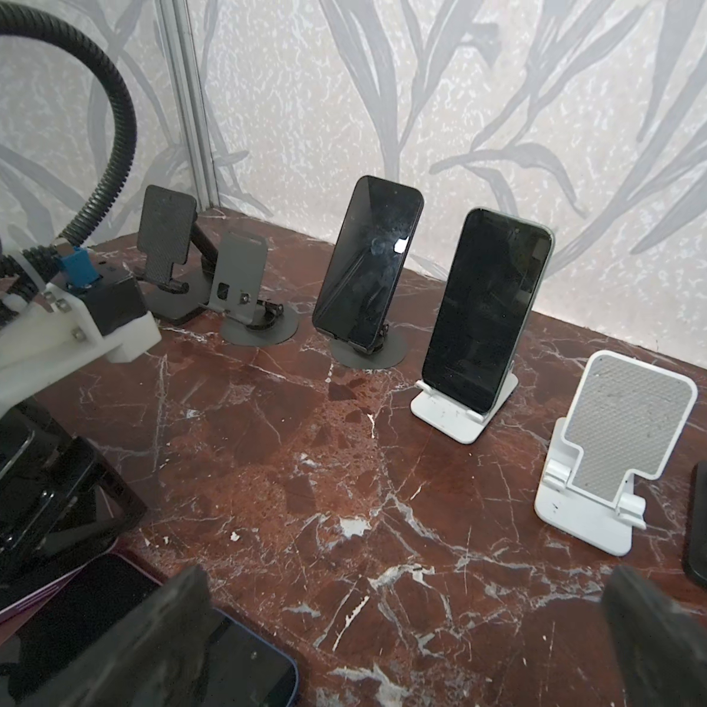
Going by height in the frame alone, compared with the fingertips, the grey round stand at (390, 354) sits higher.
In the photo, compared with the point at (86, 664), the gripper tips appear higher.
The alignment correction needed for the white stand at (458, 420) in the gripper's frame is 4.5 centimetres to the right and 11.5 centimetres down.
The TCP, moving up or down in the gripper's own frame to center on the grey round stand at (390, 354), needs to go 10.2 centimetres down.
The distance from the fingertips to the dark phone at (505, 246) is 25.2 centimetres.
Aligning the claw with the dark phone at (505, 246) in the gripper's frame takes 7.3 centimetres to the right and 2.3 centimetres up.
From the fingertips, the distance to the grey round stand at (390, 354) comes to 33.8 centimetres.
